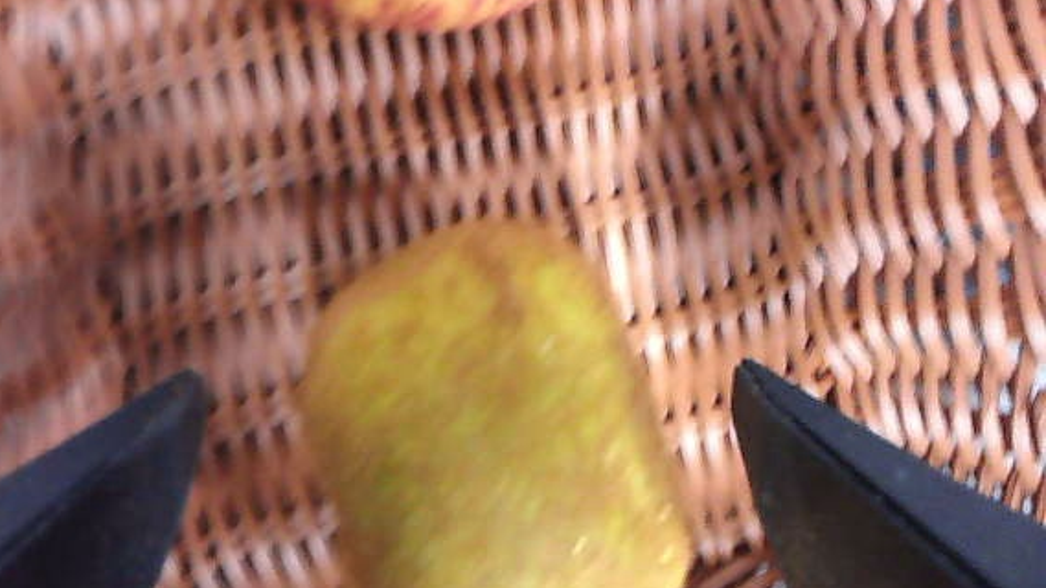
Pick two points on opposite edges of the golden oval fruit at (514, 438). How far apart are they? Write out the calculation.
True size ≈ 5.0 cm
Edges: (327, 490), (653, 400)
Apparent size = √((653 − 327)² + (490 − 400)²) = 338 px
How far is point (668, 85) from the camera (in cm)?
16.5
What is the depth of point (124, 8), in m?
0.153
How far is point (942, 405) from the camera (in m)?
0.145
